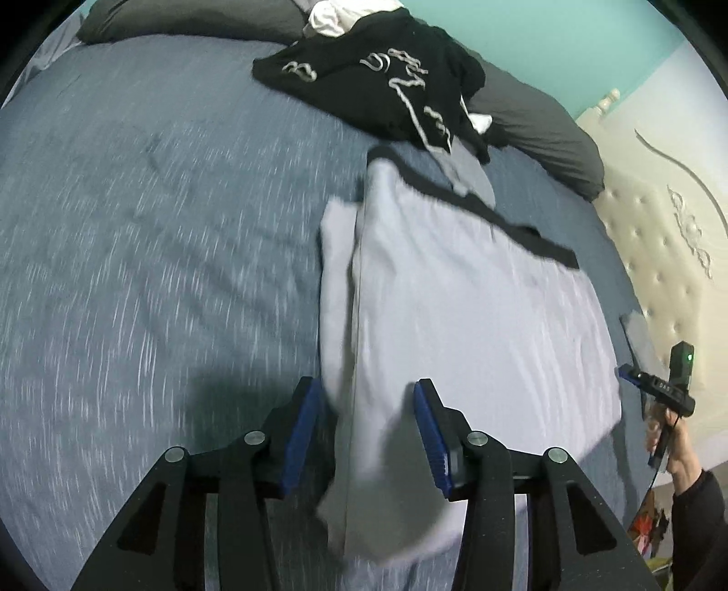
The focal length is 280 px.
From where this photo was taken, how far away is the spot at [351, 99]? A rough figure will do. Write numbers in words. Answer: Twenty-nine centimetres.
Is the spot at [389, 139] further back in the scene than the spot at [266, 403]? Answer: Yes.
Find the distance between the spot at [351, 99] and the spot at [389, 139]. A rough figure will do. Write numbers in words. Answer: Eight centimetres.
